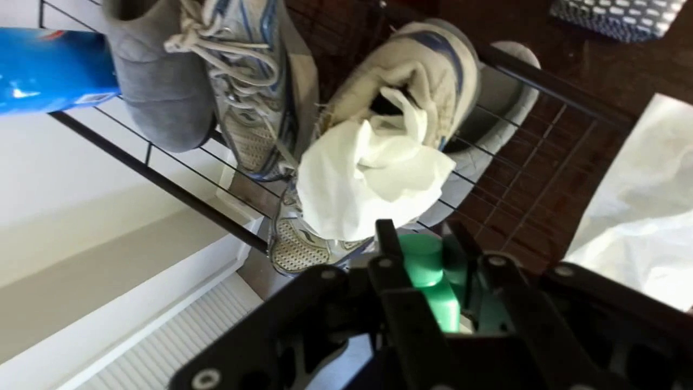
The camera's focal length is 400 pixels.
**Is pixel (x=31, y=263) at a shallower depth than pixel (x=615, y=289)? Write 1 for yes and 0 for no.**
0

**Is pixel (x=620, y=312) at a shallower depth than pixel (x=26, y=228)? Write 1 for yes and 0 for no.**
1

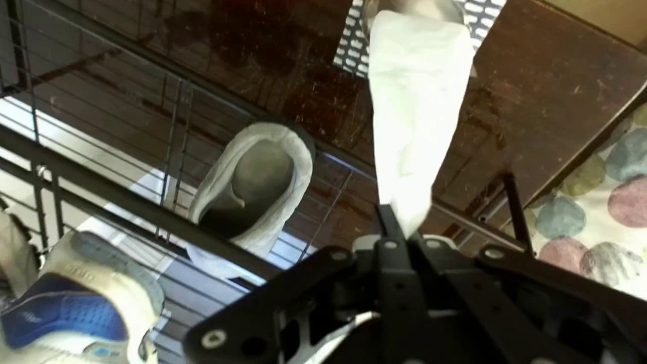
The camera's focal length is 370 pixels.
**Is pixel (x=91, y=348) at a shallower depth than pixel (x=223, y=182)? Write 1 for yes and 0 for no.**
1

**Is pixel (x=537, y=98) at a shallower depth than pixel (x=38, y=316)? Write 1 for yes and 0 for no.**
0

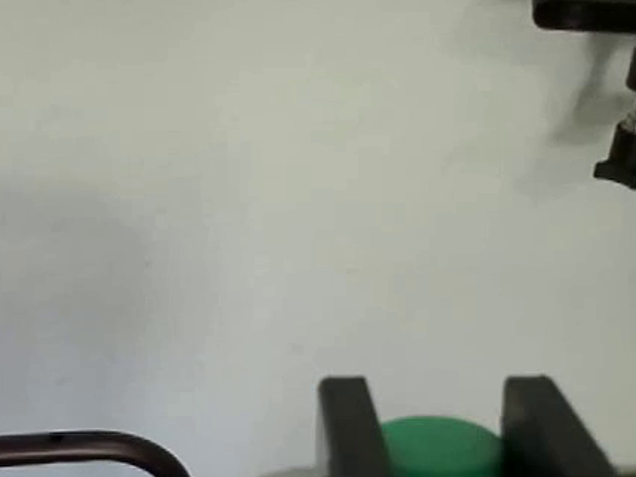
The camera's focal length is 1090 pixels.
**Is pixel (x=54, y=193) at a shallower depth than pixel (x=473, y=367)? Write 1 for yes and 0 for no.**
1

**Is pixel (x=158, y=49) at a shallower depth than pixel (x=195, y=450)? Write 1 for yes and 0 for no.**
1

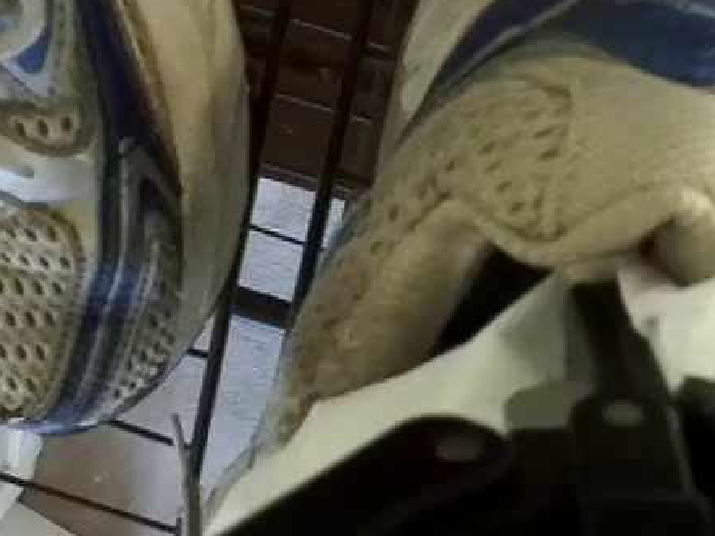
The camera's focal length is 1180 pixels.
**Is pixel (x=615, y=478) at a shallower depth than pixel (x=16, y=87)? Write 1 for yes and 0 for no.**
1

**Is pixel (x=99, y=67) at a shallower depth than pixel (x=657, y=220)? Write 1 for yes and 0 for no.**
0

